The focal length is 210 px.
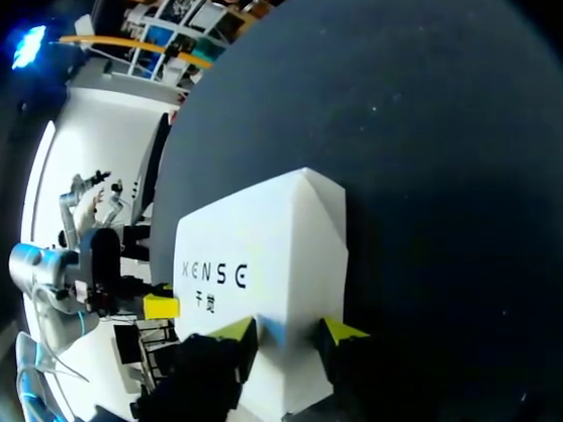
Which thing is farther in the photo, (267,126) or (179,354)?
(267,126)

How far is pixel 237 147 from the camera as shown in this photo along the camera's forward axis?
0.26 m

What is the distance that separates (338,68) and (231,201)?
152 mm

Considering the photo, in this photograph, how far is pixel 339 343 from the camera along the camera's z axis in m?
0.07

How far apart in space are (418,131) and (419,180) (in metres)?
0.03

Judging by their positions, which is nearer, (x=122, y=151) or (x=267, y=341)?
(x=267, y=341)

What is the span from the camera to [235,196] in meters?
0.14

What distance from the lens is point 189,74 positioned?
103.08 inches

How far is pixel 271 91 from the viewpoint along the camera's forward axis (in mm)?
226

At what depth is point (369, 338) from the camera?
71 mm

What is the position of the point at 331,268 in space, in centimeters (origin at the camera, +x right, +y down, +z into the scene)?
(2.6, 3.0, 10.6)

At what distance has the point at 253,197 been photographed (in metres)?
0.12

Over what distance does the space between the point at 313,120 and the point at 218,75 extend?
39.1 centimetres

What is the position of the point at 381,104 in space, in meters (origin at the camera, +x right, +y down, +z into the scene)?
(0.069, -0.077, 0.124)

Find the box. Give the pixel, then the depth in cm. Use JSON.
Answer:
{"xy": [260, 261], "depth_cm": 10.9}

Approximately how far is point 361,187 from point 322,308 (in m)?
0.08

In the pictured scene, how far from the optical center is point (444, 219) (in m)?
0.09
